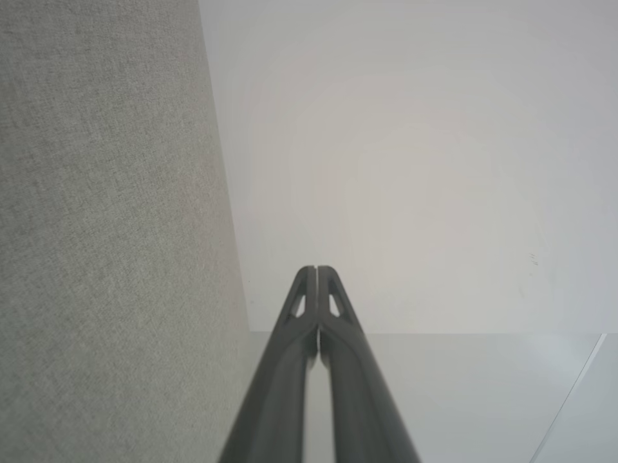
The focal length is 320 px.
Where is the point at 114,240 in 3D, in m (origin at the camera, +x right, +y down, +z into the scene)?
(-0.122, 0.006, 0.199)

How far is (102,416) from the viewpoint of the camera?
19.5 centimetres

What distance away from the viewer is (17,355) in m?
0.144

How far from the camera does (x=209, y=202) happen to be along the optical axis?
352 mm

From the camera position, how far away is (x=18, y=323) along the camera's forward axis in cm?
14.3

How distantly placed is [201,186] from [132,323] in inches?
6.19

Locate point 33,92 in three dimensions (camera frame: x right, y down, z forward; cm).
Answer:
(-12.7, -6.4, 14.1)

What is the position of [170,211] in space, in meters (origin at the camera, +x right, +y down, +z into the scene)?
(-0.115, -0.017, 0.264)

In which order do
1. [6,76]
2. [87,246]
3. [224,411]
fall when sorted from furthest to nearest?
[224,411]
[87,246]
[6,76]

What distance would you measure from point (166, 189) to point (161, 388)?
0.527 feet

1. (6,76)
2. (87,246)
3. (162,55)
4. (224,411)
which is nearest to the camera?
(6,76)

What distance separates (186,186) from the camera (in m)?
0.294

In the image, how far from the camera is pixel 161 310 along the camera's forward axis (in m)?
0.252

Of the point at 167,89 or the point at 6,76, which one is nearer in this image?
the point at 6,76

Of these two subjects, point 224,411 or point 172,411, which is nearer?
point 172,411

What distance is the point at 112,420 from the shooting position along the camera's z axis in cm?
20.3

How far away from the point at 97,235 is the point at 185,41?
219 millimetres

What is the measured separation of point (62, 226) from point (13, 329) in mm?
52

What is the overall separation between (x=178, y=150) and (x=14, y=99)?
149 mm

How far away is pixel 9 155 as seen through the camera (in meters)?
0.134

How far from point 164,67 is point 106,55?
78mm

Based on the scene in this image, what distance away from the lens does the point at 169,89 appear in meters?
0.267

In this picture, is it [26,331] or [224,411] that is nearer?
[26,331]
